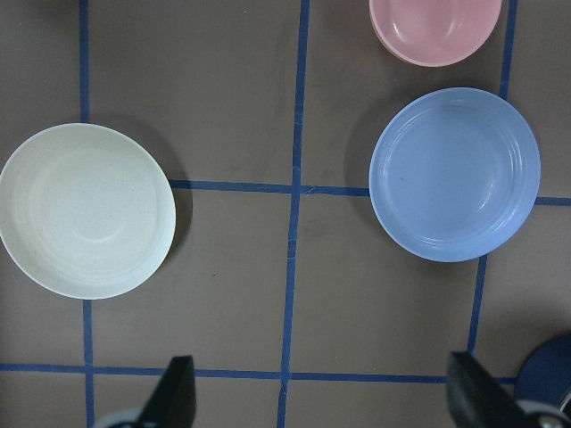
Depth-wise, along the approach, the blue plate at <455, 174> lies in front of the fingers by 34.5 cm.
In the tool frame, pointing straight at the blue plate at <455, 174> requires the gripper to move up.
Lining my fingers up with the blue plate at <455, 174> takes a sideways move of 18.7 cm to the right.
